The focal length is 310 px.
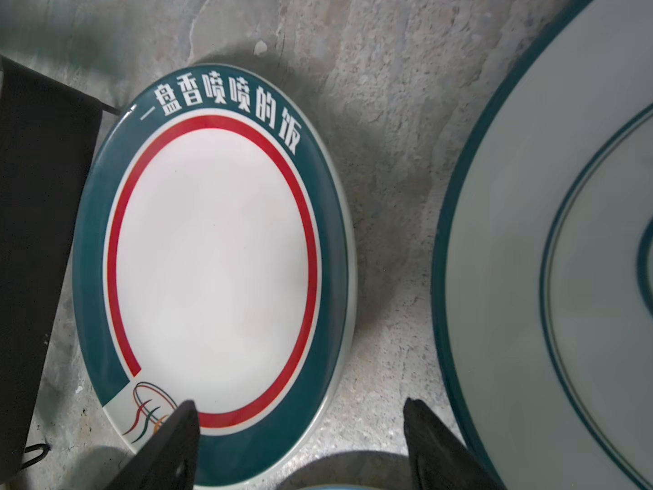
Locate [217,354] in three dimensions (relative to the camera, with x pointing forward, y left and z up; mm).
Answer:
(170, 62, -59)

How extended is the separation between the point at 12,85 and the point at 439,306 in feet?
0.740

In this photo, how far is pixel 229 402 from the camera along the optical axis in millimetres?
160

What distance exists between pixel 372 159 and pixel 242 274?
8.6cm

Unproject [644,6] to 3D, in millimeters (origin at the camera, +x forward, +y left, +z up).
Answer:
(90, -86, 61)

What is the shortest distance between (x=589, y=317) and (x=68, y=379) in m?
0.333

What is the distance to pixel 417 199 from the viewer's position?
0.428 ft

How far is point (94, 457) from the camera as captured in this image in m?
0.217

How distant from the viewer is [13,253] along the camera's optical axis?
16.7 cm

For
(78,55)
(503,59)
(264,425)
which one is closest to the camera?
(503,59)

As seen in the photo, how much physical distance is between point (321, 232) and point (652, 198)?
10.4 centimetres

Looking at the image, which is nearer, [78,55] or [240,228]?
[240,228]

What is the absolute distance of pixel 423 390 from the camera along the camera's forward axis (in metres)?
0.128

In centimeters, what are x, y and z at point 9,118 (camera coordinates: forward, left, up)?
(14.7, 16.9, 6.3)

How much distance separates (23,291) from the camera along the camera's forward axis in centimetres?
17.8

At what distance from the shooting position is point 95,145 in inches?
7.44

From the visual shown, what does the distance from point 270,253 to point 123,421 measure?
0.134 meters

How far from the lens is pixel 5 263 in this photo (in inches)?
6.49

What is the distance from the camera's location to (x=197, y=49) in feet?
0.597

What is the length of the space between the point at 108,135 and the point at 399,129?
0.169 m

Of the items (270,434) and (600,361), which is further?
(270,434)

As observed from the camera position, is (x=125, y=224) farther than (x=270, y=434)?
Yes

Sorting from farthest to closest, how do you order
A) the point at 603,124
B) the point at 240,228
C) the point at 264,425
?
the point at 240,228 → the point at 264,425 → the point at 603,124
